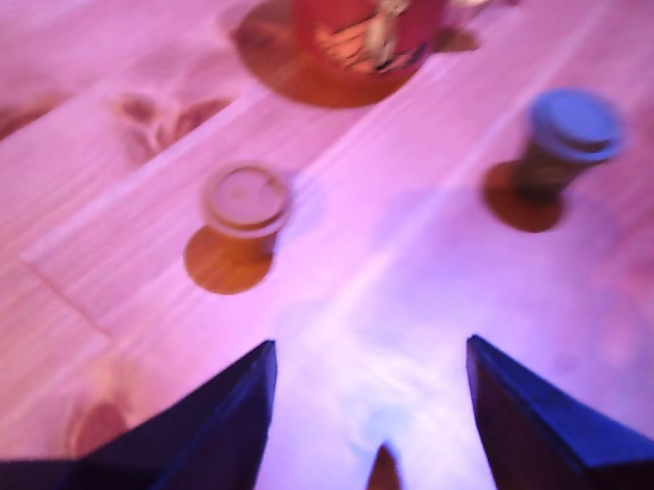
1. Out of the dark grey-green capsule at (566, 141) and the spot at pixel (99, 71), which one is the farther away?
The spot at pixel (99, 71).
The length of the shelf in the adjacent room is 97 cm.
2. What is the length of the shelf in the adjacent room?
The shelf in the adjacent room is 97 cm long.
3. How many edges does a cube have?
Twelve edges
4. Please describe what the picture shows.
The picture shows two small capsule-like objects and part of a red decorated container on a wooden surface under pinkish-purple light, with dark gripper fingers at the bottom.
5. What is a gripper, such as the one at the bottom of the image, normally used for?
A gripper is normally used for grasping and holding objects.
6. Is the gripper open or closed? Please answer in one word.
Open
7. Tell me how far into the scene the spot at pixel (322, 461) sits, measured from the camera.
0.165 metres.
